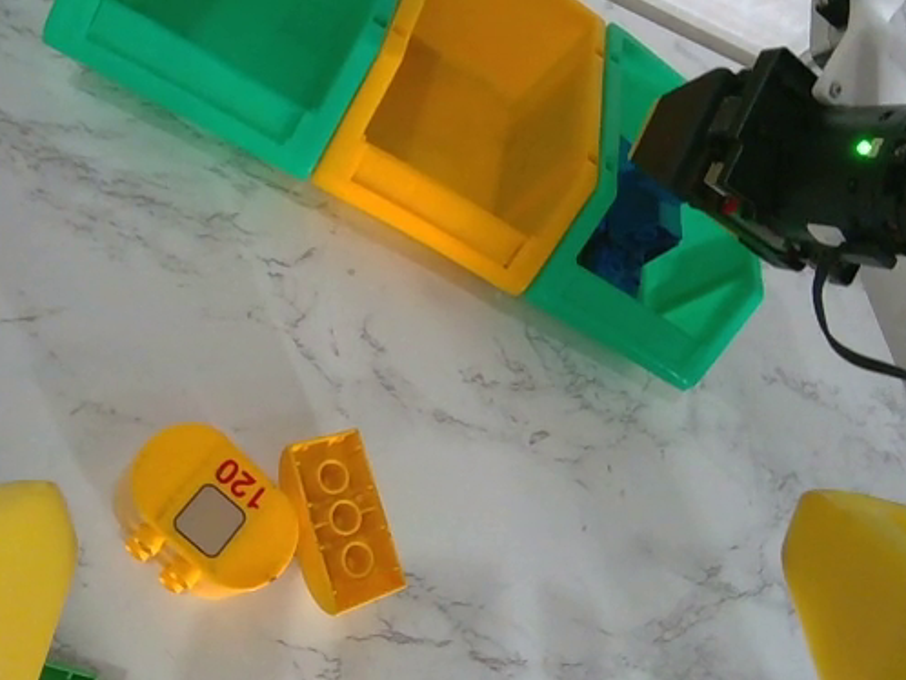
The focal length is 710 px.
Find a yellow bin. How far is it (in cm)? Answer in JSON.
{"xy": [461, 142], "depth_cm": 42.5}
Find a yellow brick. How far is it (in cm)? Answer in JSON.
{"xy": [342, 526], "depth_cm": 27.6}
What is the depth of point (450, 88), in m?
0.442
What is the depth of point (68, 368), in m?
0.262
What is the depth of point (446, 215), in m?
0.340
